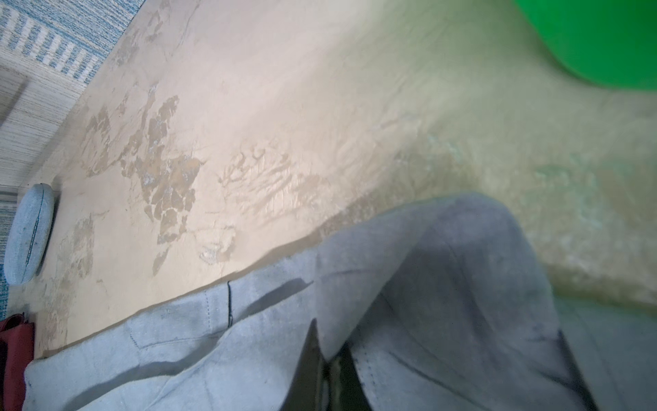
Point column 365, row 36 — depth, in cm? About 14.3 cm.
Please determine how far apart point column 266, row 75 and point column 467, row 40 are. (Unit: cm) They're about 13.7 cm apart.
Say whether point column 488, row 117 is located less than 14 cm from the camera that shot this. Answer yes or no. Yes
